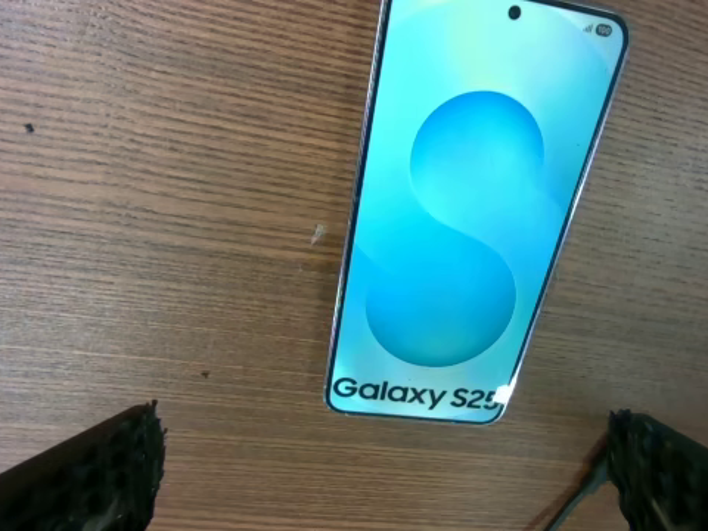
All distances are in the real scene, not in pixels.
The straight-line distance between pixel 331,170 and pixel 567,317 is 10.4 centimeters.
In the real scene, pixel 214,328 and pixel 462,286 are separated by 8.7 centimeters, point to point.
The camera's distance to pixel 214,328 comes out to 17.2 centimeters.
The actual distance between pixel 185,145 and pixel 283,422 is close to 10.9 centimeters.
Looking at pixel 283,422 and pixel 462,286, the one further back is pixel 283,422.
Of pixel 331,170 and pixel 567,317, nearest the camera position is pixel 331,170.
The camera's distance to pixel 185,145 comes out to 14.6 centimeters.
